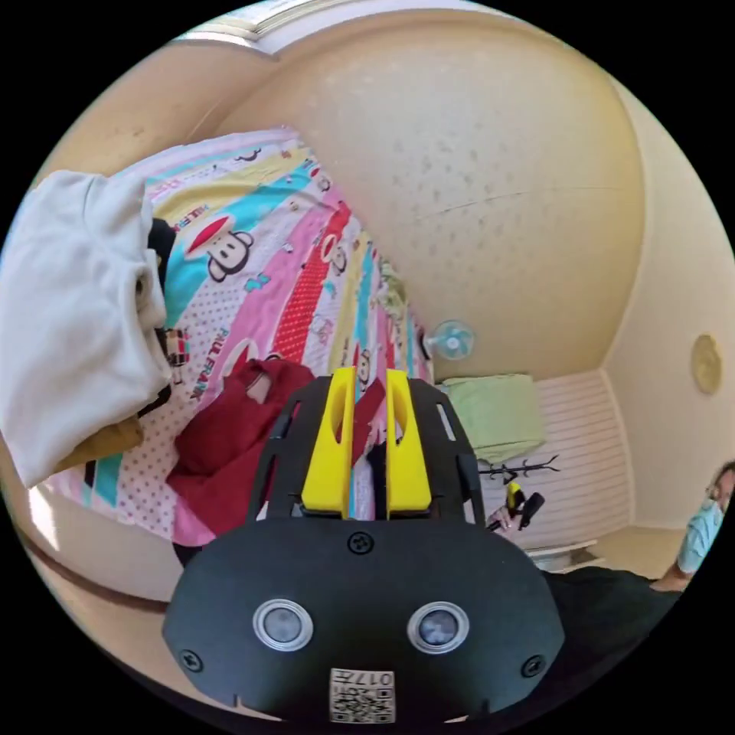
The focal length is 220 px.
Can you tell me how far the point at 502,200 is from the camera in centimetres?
95.9

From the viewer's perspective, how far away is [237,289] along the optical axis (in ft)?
1.42

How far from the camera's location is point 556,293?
4.708 feet

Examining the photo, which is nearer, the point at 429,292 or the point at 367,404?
the point at 367,404

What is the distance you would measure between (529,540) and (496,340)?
2365 mm

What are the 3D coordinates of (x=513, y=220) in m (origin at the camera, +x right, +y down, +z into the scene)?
(0.971, -1.057, 1.052)

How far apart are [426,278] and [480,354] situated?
118.6 centimetres

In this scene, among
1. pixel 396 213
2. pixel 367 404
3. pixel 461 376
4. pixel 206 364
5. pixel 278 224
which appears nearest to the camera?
pixel 206 364

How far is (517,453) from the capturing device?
6.905 ft

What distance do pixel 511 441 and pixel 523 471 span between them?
0.46m

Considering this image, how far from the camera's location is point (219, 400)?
341 mm

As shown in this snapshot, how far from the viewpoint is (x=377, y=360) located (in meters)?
1.01

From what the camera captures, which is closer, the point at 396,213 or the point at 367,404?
the point at 367,404

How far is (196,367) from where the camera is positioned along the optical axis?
1.065ft

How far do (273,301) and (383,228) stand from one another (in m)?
1.11

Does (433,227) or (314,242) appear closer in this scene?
(314,242)

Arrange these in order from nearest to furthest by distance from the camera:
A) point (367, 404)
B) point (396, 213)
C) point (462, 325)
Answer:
point (367, 404) < point (396, 213) < point (462, 325)

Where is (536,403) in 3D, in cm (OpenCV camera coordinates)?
(200.8, 34.0, 216.1)

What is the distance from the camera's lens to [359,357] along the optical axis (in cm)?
86.4

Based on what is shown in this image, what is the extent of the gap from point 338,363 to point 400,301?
83.8cm

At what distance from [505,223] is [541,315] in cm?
103.7

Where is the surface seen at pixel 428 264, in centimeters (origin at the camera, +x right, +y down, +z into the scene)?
(42.4, -82.4, 144.6)

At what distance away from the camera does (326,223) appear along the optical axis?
0.86 m
